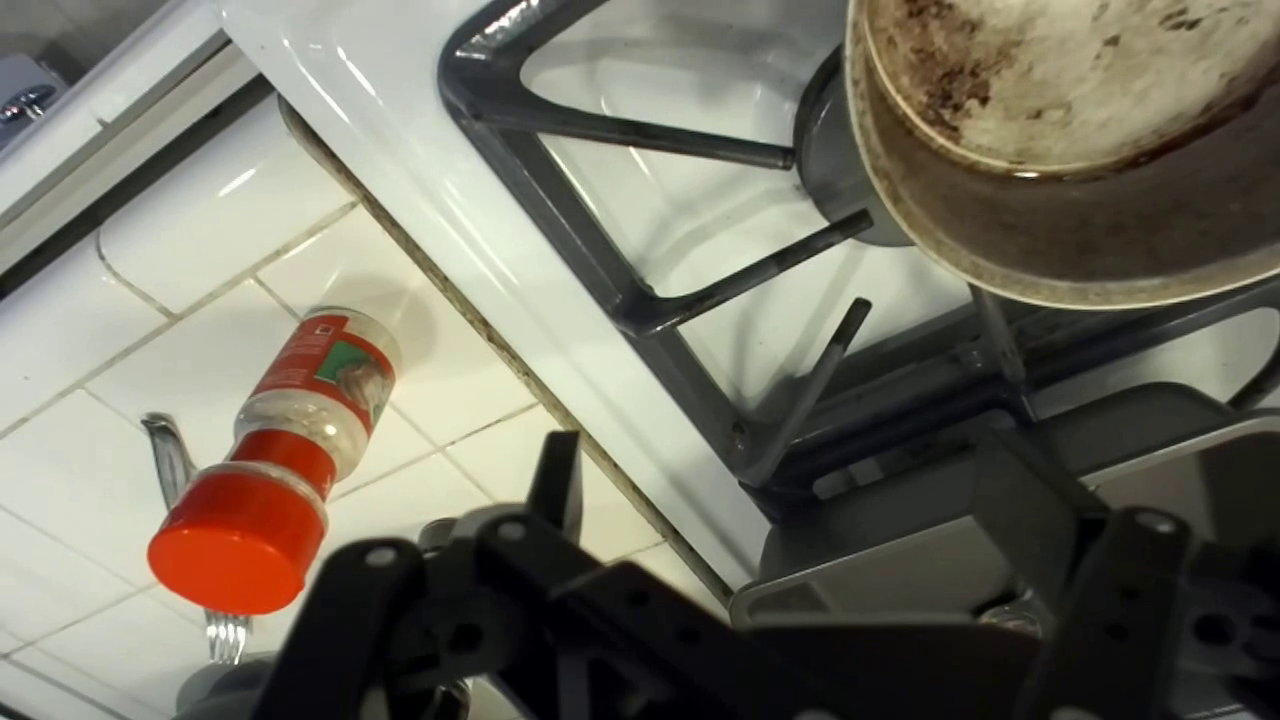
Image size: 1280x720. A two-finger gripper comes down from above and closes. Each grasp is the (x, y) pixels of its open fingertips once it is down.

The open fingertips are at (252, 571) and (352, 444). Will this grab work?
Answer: Yes

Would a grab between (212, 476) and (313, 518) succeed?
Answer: No

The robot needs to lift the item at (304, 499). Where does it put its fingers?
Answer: [[160, 457], [358, 535]]

